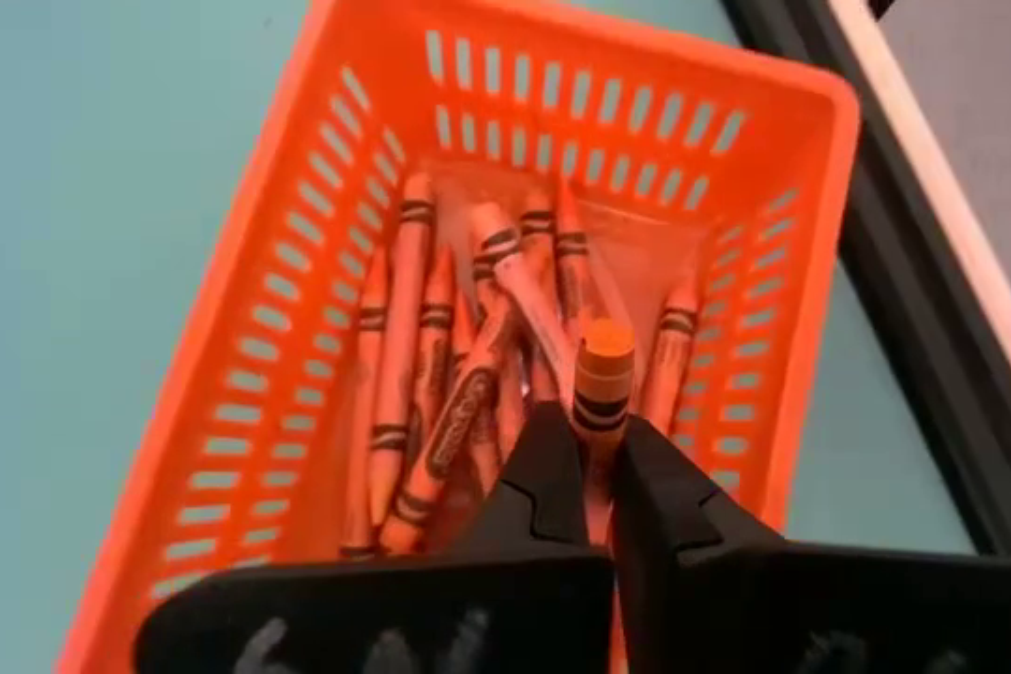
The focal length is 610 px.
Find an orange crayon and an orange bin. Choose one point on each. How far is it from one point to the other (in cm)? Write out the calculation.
Orange crayon: at (414, 231), depth ~ 15.8 cm
Orange bin: at (693, 130), depth ~ 14.5 cm
Offset across the image ~ 7.3 cm
Depth offset = 15.8 - 14.5 = 1.3 cm
Total distance = sqrt(offset across the image**2 + depth offset**2) = sqrt(7.3**2 + 1.3**2) = 7.4 cm
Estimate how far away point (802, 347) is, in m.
0.117
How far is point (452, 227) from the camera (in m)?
0.167
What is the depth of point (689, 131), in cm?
14.6
